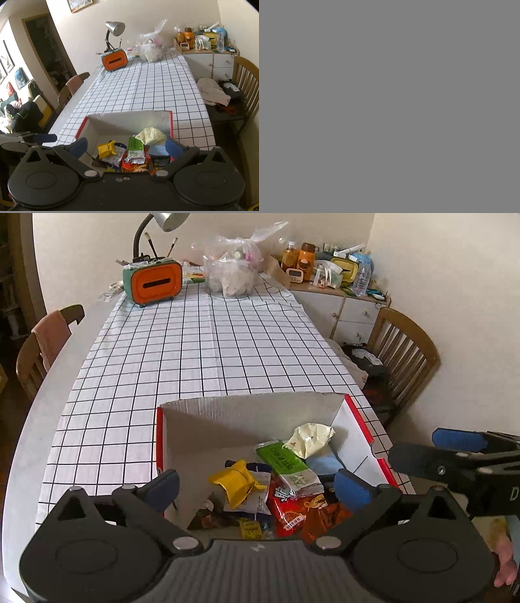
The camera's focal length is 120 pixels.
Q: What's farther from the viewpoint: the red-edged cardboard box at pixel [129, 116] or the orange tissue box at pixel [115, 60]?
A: The orange tissue box.
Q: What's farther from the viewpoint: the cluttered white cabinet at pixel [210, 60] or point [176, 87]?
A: The cluttered white cabinet at pixel [210, 60].
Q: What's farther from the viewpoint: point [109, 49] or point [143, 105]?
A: Point [109, 49].
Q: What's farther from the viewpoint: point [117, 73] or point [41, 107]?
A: Point [41, 107].
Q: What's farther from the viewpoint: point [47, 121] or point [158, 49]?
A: Point [47, 121].
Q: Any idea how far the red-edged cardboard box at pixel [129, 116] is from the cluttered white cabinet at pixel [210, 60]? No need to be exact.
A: 36 in.
